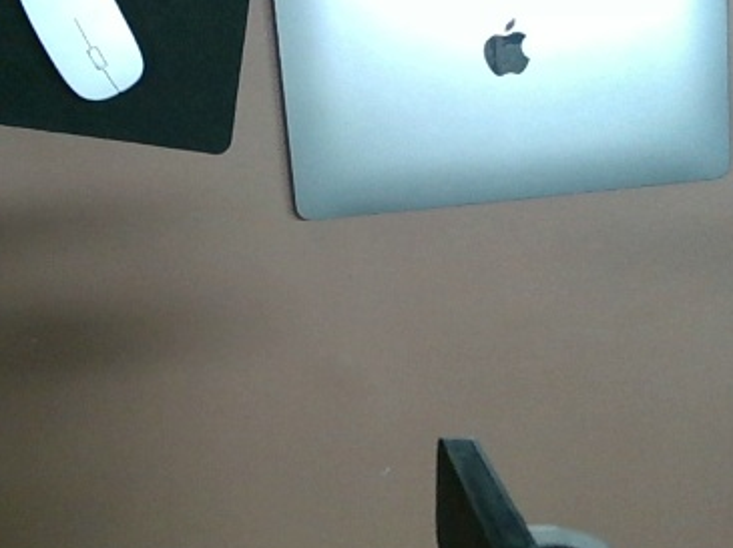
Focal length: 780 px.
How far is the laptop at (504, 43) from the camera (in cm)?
52.8
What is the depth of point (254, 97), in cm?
54.3
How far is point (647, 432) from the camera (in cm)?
57.2
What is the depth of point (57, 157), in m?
0.55
